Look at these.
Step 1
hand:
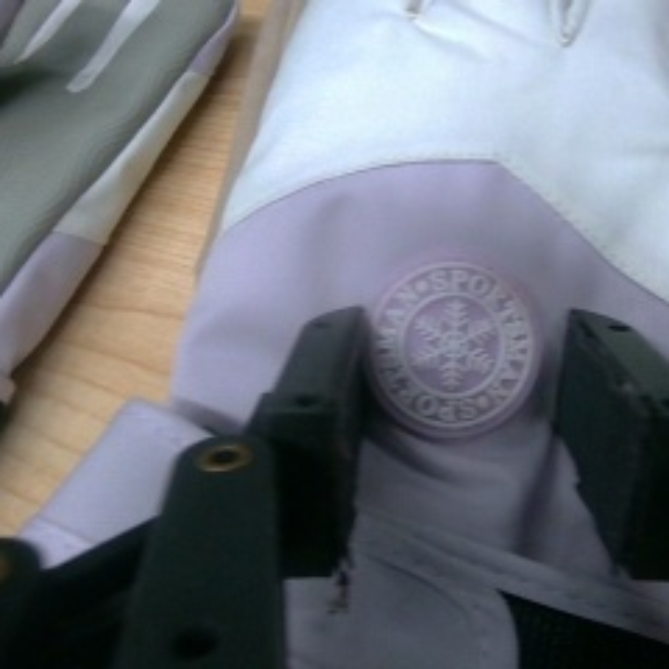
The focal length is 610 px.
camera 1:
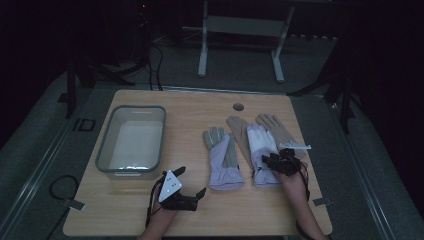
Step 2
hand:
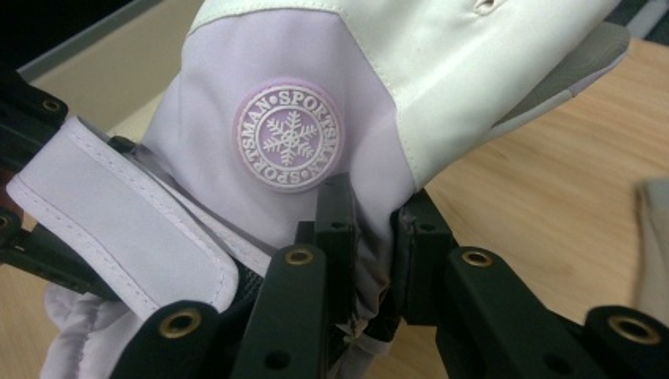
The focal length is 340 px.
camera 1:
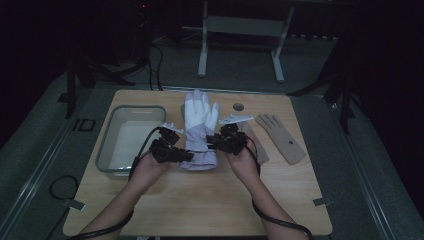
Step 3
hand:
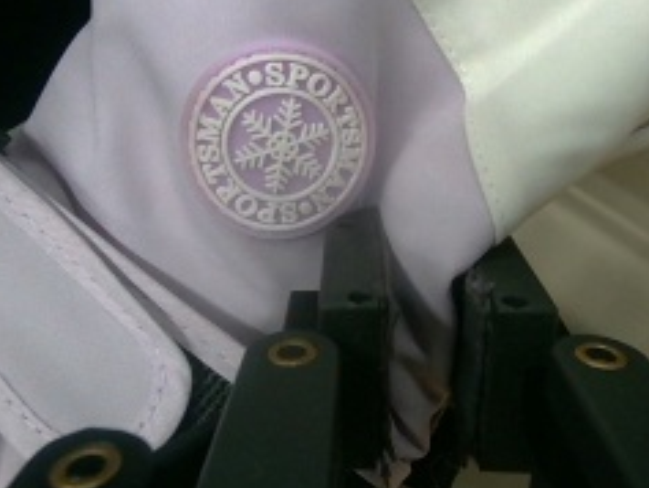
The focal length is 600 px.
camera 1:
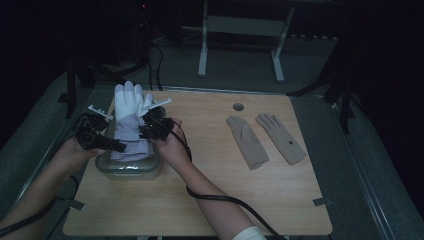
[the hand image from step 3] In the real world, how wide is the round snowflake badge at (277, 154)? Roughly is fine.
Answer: My estimate is 26 mm.
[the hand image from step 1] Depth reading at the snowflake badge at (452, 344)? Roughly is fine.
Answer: Maybe 91 mm.
